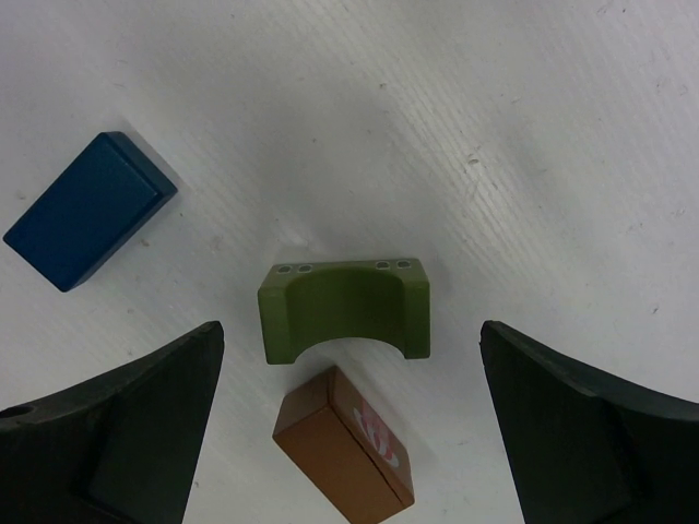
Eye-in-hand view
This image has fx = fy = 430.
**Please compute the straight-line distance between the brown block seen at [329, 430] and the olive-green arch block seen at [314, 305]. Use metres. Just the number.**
0.049

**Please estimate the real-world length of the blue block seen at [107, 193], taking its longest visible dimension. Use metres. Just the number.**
0.060

